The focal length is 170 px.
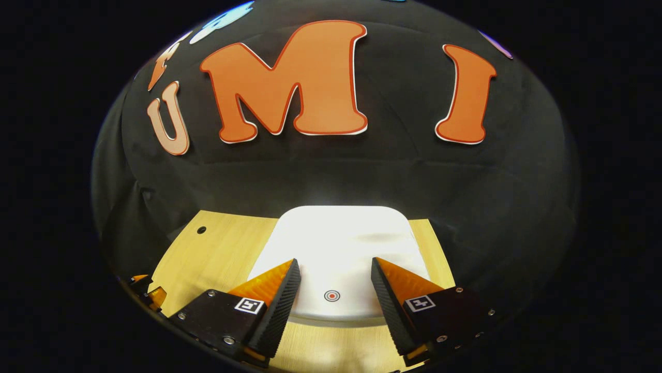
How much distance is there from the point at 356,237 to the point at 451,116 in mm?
331

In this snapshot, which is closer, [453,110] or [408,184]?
[453,110]

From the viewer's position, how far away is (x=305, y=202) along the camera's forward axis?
0.512 metres

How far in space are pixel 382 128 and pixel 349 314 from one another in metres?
0.341

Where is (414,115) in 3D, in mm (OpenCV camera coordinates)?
(162, -168, 266)

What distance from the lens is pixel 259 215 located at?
623 mm

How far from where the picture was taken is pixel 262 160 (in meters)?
0.384

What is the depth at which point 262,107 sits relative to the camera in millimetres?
267

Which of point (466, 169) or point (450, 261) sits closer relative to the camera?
point (466, 169)

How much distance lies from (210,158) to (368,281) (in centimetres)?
51.2

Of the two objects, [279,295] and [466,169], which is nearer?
[279,295]

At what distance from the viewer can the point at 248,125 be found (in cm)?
29.9

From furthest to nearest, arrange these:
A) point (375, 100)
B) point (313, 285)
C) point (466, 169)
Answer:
point (466, 169), point (375, 100), point (313, 285)

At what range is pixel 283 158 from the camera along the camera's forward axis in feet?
1.236

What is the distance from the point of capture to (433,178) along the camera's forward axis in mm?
390

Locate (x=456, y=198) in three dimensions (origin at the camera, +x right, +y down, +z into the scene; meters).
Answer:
(0.418, 0.027, 0.440)

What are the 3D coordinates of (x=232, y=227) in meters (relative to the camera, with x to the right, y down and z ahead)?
(-0.420, 0.172, 0.592)

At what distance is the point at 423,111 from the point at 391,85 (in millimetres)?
86

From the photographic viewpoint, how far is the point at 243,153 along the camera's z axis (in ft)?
1.205

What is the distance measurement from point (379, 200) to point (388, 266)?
36.8cm

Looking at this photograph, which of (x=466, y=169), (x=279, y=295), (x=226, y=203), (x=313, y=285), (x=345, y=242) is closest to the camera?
(x=279, y=295)

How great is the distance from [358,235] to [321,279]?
0.085m

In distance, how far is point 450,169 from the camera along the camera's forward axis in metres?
0.357
